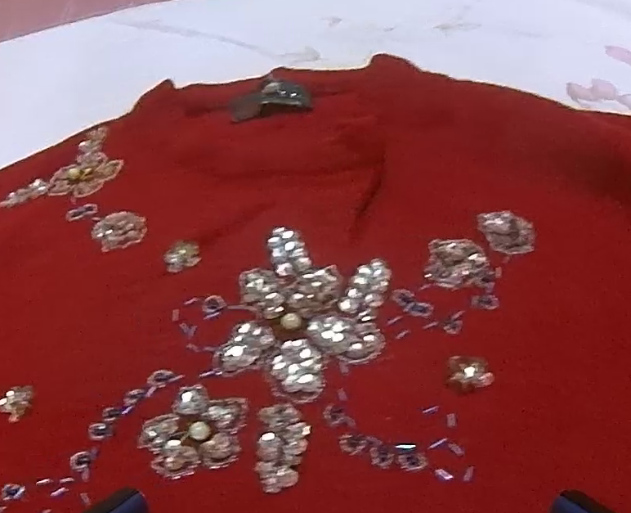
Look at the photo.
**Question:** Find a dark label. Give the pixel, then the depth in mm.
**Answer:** <269, 98>, 300 mm

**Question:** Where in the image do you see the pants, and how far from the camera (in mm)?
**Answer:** I don't see the pants anywhere in the frame.

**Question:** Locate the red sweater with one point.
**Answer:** <351, 290>

